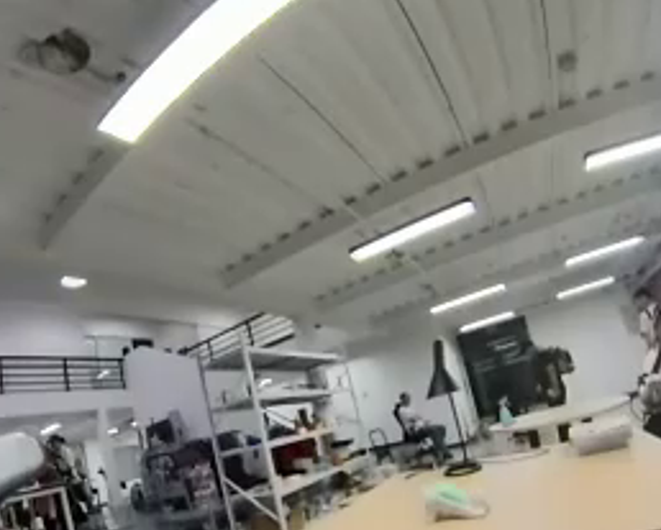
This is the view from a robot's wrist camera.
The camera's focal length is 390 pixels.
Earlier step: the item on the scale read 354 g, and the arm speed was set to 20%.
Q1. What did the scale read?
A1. The scale read 354 g.

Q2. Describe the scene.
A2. This is a tilted view of a large indoor workspace with a pale ribbed ceiling and long bright lights. A metal shelving unit holding various items stands near a light wooden table, with a black lamp and a seated person beyond it. A railing and stairs are visible on the left.

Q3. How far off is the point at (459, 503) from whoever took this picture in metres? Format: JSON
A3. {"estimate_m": 0.76}

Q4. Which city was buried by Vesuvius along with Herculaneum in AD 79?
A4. Pompeii was buried by the eruption of Vesuvius in AD 79.

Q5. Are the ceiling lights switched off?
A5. No, the ceiling lights are on.

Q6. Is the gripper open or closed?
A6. Can't tell from this view.

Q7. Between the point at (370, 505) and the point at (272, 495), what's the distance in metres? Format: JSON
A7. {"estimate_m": 2.24}

